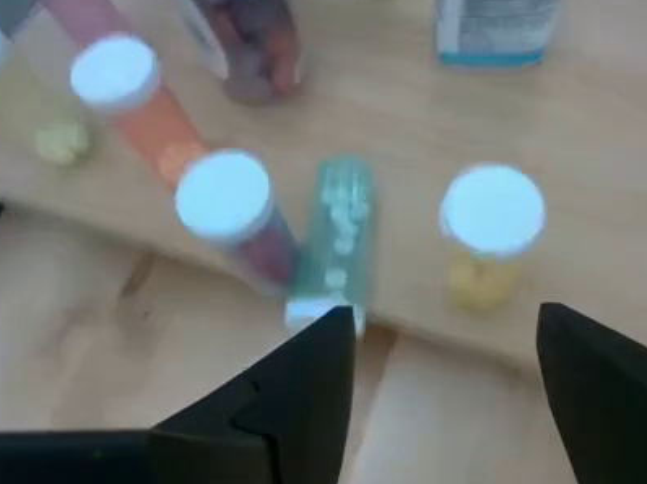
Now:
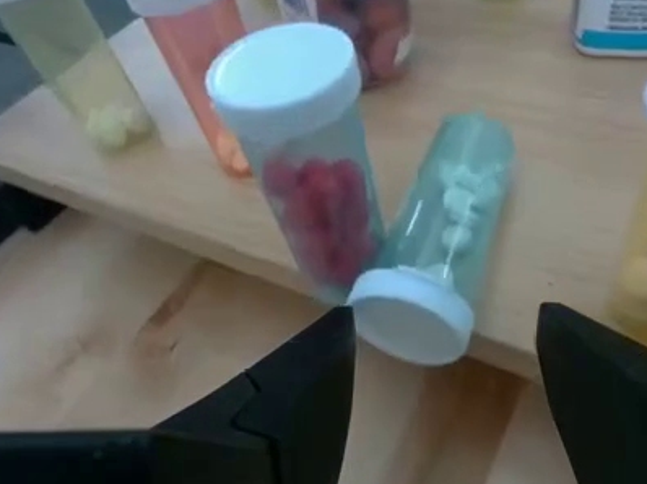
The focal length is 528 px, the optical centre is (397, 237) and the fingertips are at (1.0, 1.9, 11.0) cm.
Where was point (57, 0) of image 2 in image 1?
[6, 73]
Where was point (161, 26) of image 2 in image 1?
[113, 122]
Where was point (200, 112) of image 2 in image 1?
[143, 153]
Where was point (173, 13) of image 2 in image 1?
[122, 113]
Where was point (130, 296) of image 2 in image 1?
[99, 272]
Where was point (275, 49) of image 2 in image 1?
[216, 180]
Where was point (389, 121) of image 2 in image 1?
[290, 130]
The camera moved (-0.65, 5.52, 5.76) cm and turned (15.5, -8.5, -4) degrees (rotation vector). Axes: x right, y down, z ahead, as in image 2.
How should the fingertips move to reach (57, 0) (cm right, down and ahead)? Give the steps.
Same point in image 1: (6, 73)
Lens distortion: small
Without the rotation = (6, 73) rotated by (-15.5, 8.5, 4) degrees = (137, 208)
Disparity in y = 208 - 0 = 208 px
Pixels from centre = 208 - 237 = -29 px
Depth = (focal length * move down - pixels from centre * move ahead) / disparity = (528 * 5.52 - (-29) * 5.76) / 208 = (2914.56 - (-167.04)) / 208 = 3081.6 / 208 = 14.8 cm
Right of the camera = (x - centre x) * depth / focal length = (57 - 397) * 14.8 / 528 = -9.5 cm
Down from the camera = (y - centre y) * depth / focal length = (0 - 237) * 14.8 / 528 = -6.6 cm
From the fingertips = (right, down, depth) - fingertips = (-9.5, -6.6, 14.8) - (1.0, 1.9, 11.0) = (-10.5, -8.5, 3.8) cm
Between the fingers? no
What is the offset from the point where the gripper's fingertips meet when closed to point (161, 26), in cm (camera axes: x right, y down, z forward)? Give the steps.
Same point in image 1: (113, 122)
Lens distortion: small
Without the rotation = (113, 122) rotated by (-15.5, 8.5, 4) degrees = (216, 254)
Disparity in y = 254 - 26 = 228 px
Pixels from centre = 254 - 237 = 17 px
Depth = (focal length * move down - pixels from centre * move ahead) / disparity = (528 * 5.52 - 17 * 5.76) / 228 = (2914.56 - 97.92) / 228 = 2816.64 / 228 = 12.4 cm
Right of the camera = (x - centre x) * depth / focal length = (161 - 397) * 12.4 / 528 = -5.5 cm
Down from the camera = (y - centre y) * depth / focal length = (26 - 237) * 12.4 / 528 = -5.0 cm
From the fingertips = (right, down, depth) - fingertips = (-5.5, -5.0, 12.4) - (1.0, 1.9, 11.0) = (-6.5, -6.9, 1.4) cm
Between the fingers? no
